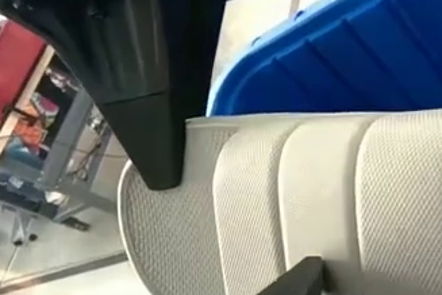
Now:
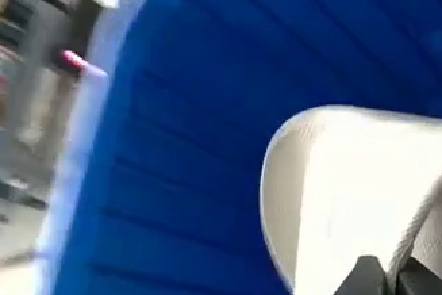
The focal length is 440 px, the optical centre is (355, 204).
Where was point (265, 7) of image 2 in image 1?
[342, 76]
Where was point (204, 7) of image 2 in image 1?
[289, 74]
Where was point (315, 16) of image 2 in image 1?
[384, 86]
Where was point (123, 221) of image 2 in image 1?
hidden
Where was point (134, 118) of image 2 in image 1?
hidden
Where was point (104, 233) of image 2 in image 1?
hidden
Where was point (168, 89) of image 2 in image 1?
hidden
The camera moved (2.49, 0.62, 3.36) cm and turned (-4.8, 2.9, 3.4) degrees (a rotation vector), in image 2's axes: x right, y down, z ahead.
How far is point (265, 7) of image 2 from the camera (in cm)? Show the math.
Same point in image 1: (342, 76)
Lens distortion: small
Without the rotation = (342, 76) rotated by (4.8, -2.9, -3.4) degrees = (310, 36)
Disparity in x = 310 - 265 = 45 px
Pixels from centre = 310 - 355 = -45 px
Depth = (focal length · move right - pixels from centre · move ahead) / disparity = (440 · 2.49 - (-45) · 3.36) / 45 = (1095.6 - (-151.2)) / 45 = 1246.8 / 45 = 27.7 cm
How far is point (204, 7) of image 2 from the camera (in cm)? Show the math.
Same point in image 1: (289, 74)
Lens distortion: small
Without the rotation = (289, 74) rotated by (4.8, -2.9, -3.4) degrees = (255, 36)
Disparity in x = 255 - 204 = 51 px
Pixels from centre = 255 - 355 = -100 px
Depth = (focal length · move right - pixels from centre · move ahead) / disparity = (440 · 2.49 - (-100) · 3.36) / 51 = (1095.6 - (-336)) / 51 = 1431.6 / 51 = 28.1 cm
